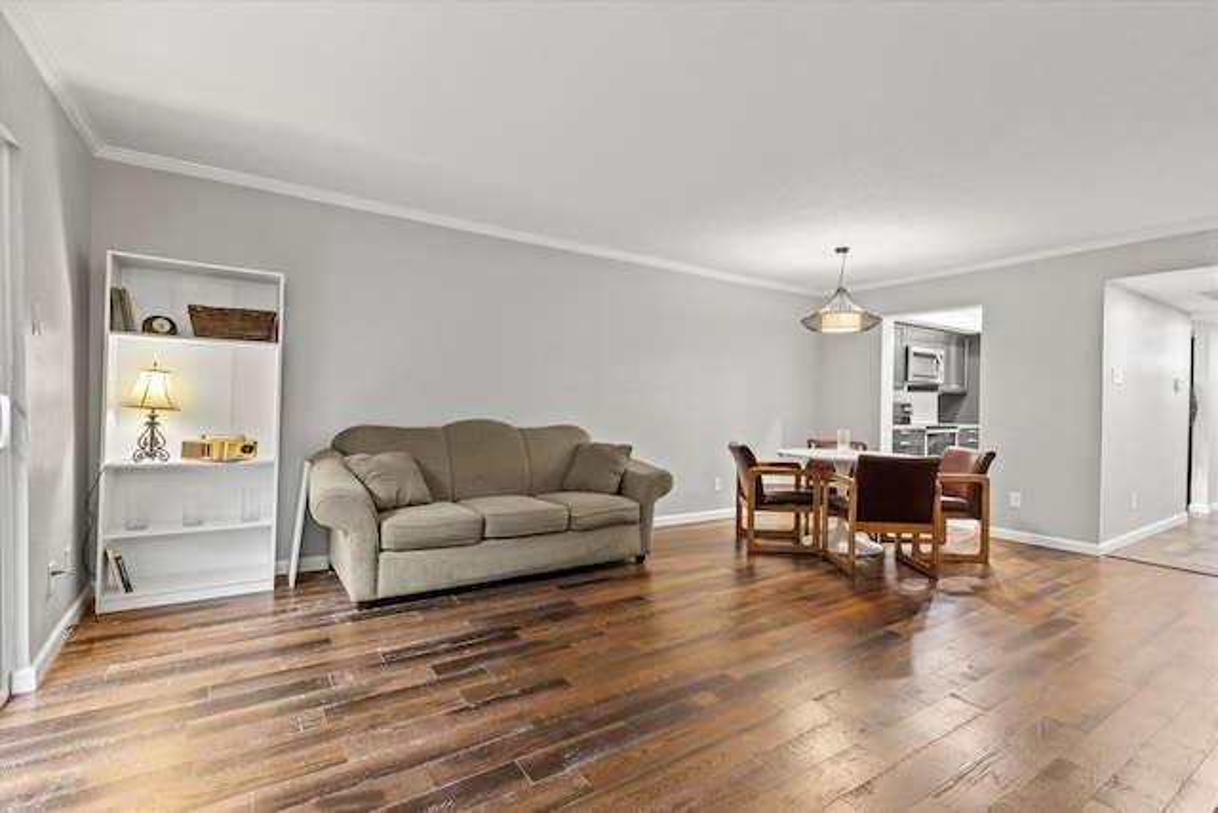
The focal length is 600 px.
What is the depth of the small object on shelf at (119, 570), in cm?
308.8
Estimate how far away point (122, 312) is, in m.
3.12
